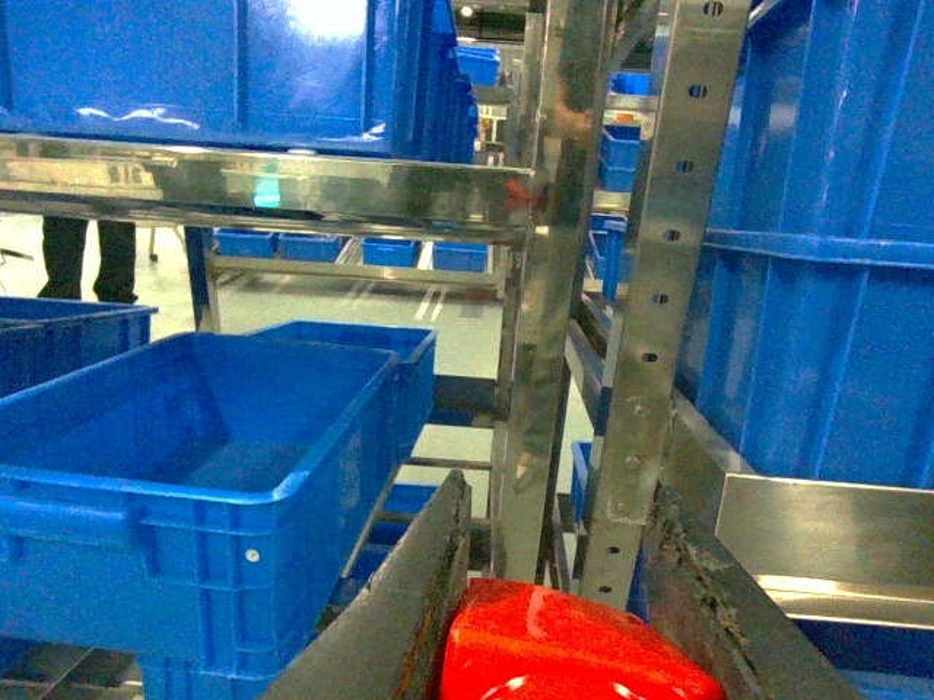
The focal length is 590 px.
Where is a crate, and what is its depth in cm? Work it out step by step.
Location: (809, 343)
Edges: (803, 477), (821, 237)
Size in the image = sqrt((821 - 803)^2 + (477 - 237)^2) = 241 px
Actual size: about 15.6 cm
Depth = focal length * actual size / size in the image = 590 * 15.6 / 241 = 38.2 cm
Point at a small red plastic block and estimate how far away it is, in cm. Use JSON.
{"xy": [523, 640], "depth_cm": 6.9}
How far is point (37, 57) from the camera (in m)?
0.468
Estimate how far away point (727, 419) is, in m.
0.447
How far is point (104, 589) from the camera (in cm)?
42.5
